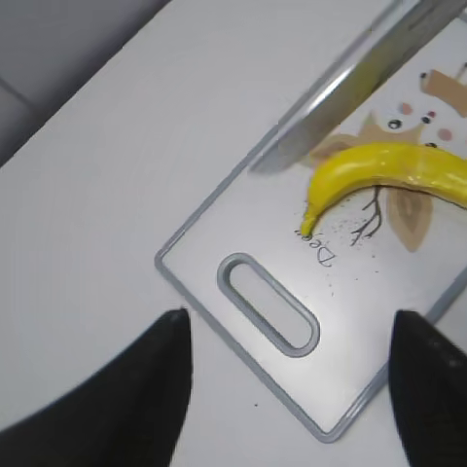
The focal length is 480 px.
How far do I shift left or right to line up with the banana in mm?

111mm right

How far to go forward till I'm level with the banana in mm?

264mm

